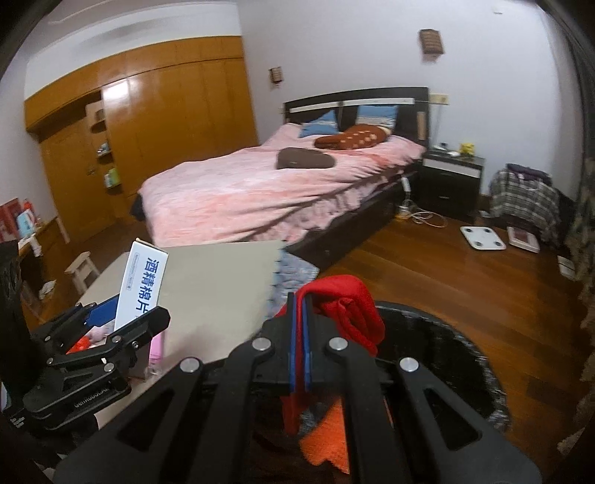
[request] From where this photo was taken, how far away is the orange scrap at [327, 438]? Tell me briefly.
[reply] The depth is 247 mm.
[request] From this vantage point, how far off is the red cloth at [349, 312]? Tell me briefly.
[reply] Maybe 130 mm.
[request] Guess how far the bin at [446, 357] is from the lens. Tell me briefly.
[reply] It's roughly 239 mm from the lens.
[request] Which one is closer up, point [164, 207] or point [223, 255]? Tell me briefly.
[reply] Point [223, 255] sits closer.
